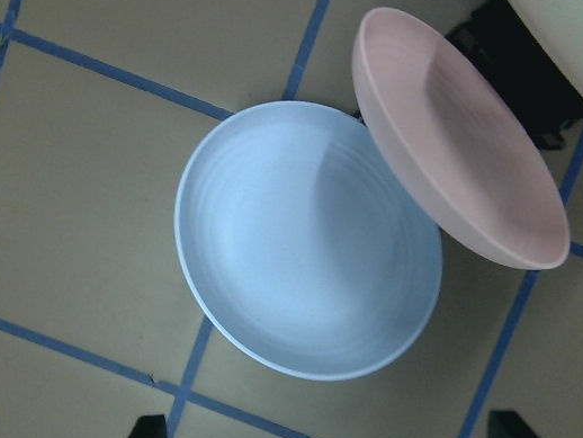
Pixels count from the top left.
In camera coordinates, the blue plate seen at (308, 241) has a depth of 410 millimeters.
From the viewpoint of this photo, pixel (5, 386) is 452 millimeters away.
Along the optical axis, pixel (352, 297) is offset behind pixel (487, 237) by 119 millimeters.
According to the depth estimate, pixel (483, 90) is 404 millimeters from the camera.
